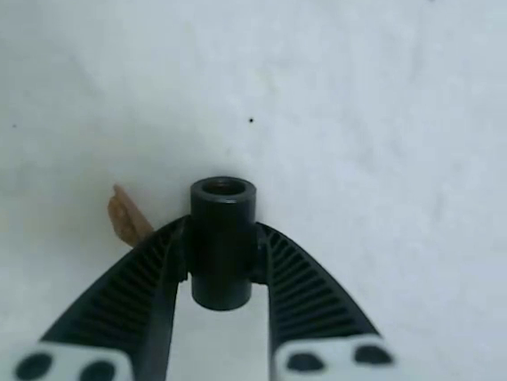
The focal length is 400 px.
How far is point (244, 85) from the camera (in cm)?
10.3
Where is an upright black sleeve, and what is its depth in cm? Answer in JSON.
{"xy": [222, 228], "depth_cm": 10.6}
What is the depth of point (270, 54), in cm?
10.0
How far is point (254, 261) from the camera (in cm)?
11.4
